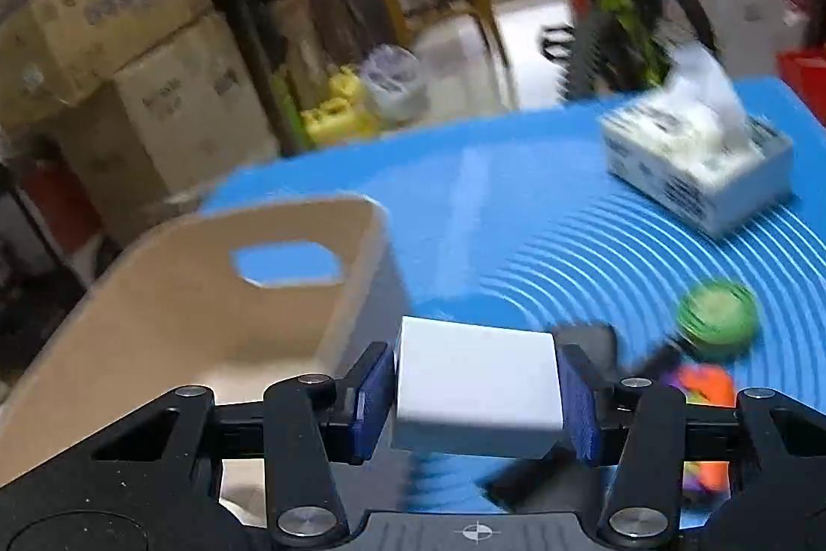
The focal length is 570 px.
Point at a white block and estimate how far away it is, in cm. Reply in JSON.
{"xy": [473, 388], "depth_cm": 12.3}
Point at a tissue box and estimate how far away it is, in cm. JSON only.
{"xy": [715, 194], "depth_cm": 34.8}
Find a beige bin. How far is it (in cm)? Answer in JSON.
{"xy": [172, 317], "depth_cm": 35.2}
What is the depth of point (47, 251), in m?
0.90
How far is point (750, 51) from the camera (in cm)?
131.1
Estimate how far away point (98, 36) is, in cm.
76.4
